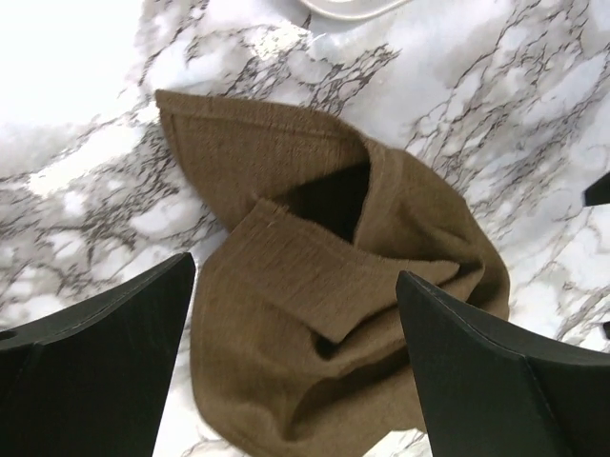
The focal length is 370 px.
Report the depth value at pixel 246,179. Tell me briefly.
From the lens, pixel 246,179 is about 18.5 centimeters away.

Report the depth value at pixel 267,15. Tell me briefly.
From the lens, pixel 267,15 is about 19.5 centimeters away.

Report the depth value at pixel 321,373. Tell me briefly.
From the lens, pixel 321,373 is about 24.4 centimeters away.

Report the depth value at pixel 274,362. Tell me briefly.
From the lens, pixel 274,362 is about 26.4 centimeters away.

Report the depth value at pixel 490,421. Tell me briefly.
From the lens, pixel 490,421 is about 7.3 centimeters away.

Report the depth value at pixel 299,242. Tell me briefly.
From the lens, pixel 299,242 is about 17.9 centimeters away.

what depth is pixel 401,200 at
Tell me briefly.
Looking through the camera, pixel 401,200 is about 24.0 centimeters away.

